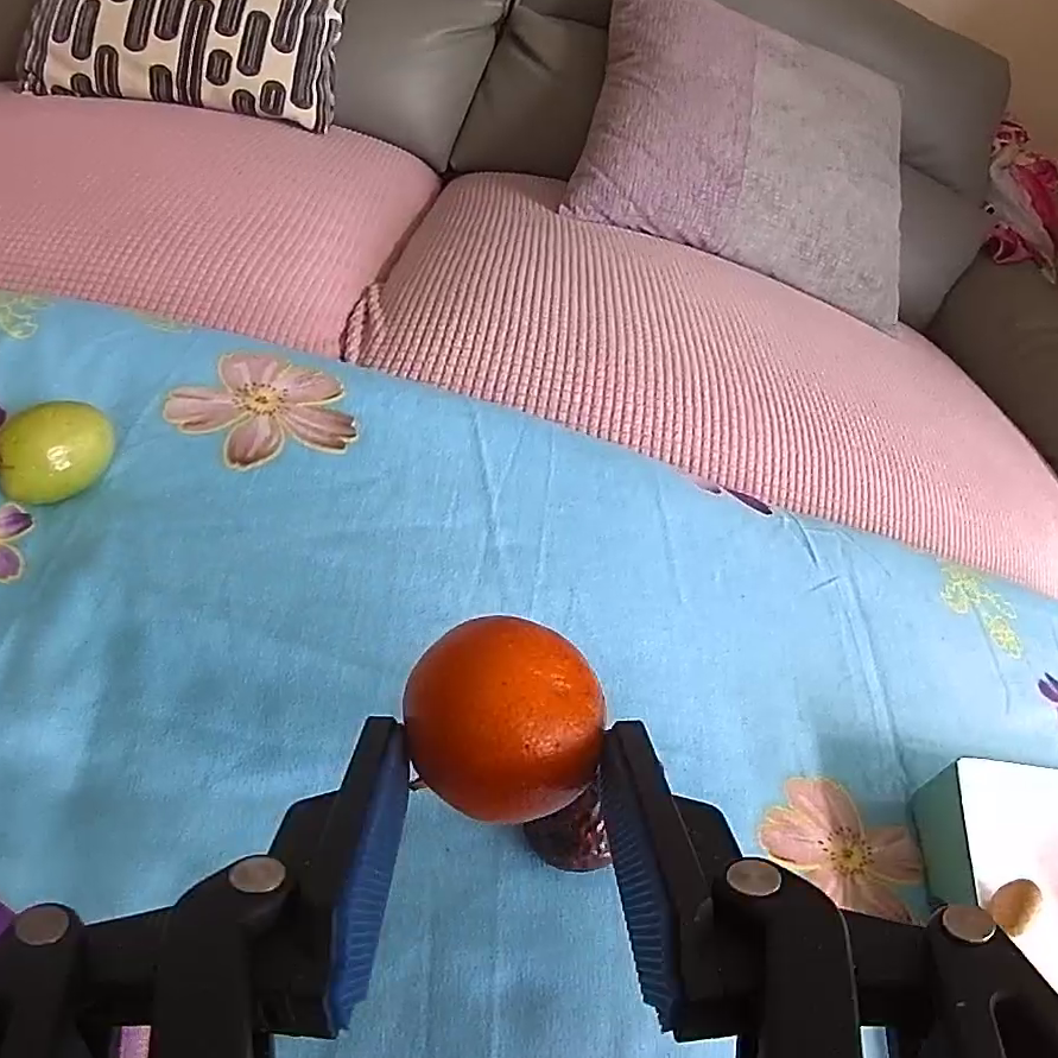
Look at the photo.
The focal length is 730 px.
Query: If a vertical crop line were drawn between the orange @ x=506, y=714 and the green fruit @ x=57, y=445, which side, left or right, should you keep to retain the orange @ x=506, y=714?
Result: Right
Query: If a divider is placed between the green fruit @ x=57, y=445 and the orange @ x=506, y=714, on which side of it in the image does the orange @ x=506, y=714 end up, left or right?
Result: Right
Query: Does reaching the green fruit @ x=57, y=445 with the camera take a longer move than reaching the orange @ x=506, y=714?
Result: Yes
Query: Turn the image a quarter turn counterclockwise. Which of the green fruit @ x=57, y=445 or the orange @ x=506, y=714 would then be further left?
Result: The green fruit
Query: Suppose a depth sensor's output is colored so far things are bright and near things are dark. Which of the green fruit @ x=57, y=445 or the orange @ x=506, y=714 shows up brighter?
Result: The green fruit
